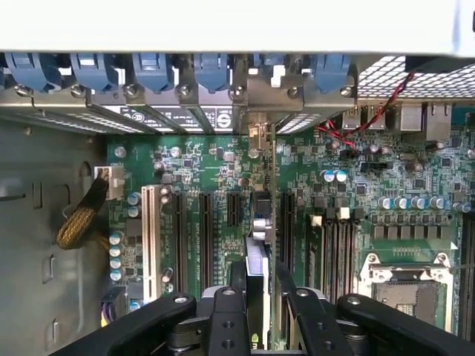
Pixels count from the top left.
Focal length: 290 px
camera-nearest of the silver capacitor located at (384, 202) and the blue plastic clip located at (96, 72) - The blue plastic clip.
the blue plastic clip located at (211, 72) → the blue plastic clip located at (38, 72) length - 5.8 centimetres.
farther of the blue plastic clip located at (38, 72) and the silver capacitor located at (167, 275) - The silver capacitor.
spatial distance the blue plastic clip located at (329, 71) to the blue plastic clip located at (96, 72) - 7.9 centimetres.
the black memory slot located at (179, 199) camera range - 21.6 centimetres.
